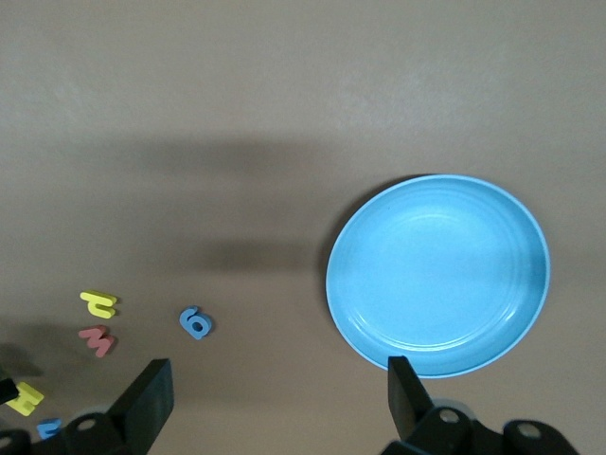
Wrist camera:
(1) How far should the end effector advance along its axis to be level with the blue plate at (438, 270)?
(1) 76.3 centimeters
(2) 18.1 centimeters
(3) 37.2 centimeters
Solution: 2
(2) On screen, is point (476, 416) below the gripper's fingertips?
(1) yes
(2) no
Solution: 1
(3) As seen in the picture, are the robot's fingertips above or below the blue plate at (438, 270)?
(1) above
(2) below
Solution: 2
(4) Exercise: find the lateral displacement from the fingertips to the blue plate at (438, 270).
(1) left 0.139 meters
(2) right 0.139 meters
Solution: 2
